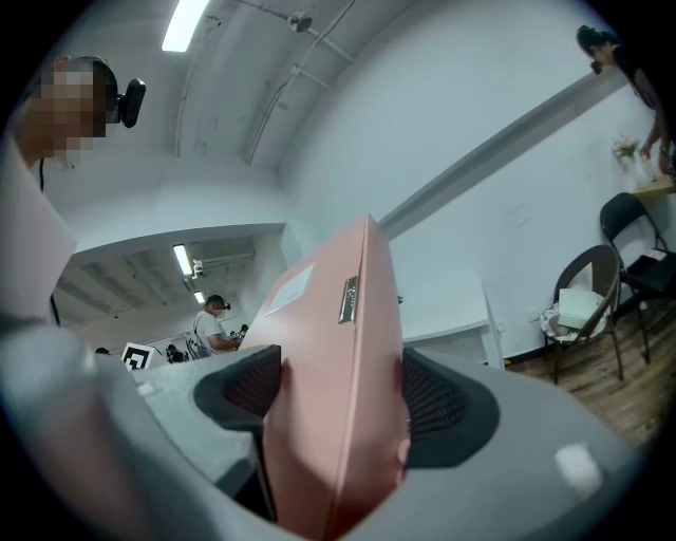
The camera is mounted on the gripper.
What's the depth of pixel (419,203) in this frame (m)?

1.16 metres

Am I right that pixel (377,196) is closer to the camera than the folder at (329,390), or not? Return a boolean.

false

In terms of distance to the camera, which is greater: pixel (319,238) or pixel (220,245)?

pixel (220,245)

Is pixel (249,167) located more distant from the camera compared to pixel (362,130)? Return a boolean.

true

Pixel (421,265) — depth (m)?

1.24 metres

